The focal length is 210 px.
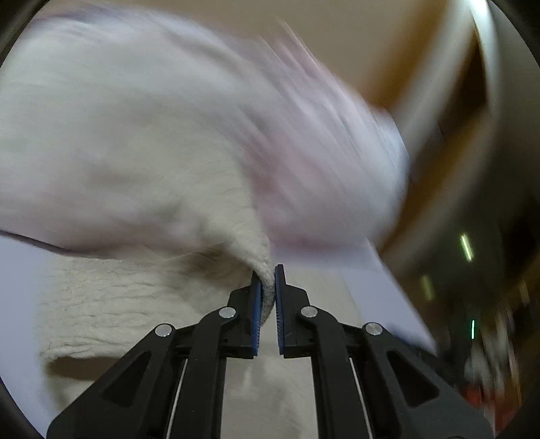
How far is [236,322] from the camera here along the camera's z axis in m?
0.075

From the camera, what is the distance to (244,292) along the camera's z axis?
0.097 meters

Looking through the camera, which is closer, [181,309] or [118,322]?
[118,322]

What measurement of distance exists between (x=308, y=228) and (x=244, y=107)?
0.762 feet

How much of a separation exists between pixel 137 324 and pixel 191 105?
237 mm

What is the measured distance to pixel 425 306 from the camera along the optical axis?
5.779 feet

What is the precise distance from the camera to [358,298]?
37.7 cm

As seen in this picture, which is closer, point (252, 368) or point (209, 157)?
point (252, 368)

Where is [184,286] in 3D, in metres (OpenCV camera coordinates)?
(-0.099, 0.077, 0.222)

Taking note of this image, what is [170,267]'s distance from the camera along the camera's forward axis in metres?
0.236

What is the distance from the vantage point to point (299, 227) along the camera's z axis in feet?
1.194

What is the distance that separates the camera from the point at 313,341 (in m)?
0.066

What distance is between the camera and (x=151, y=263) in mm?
227

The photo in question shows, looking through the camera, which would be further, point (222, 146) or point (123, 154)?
point (222, 146)

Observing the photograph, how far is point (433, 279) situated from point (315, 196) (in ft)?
8.790

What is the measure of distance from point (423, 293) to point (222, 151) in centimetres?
278.7

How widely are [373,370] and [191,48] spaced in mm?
286

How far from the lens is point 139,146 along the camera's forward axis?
17.9 cm

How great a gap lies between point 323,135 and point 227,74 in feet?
0.575

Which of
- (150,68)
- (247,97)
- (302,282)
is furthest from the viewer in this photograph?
(302,282)

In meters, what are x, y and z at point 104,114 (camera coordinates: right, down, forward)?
(-0.168, -0.108, 0.143)

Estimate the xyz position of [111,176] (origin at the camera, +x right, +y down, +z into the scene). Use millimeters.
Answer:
(-168, -47, 173)

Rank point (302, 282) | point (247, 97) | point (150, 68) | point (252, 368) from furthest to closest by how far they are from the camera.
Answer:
point (302, 282), point (247, 97), point (252, 368), point (150, 68)
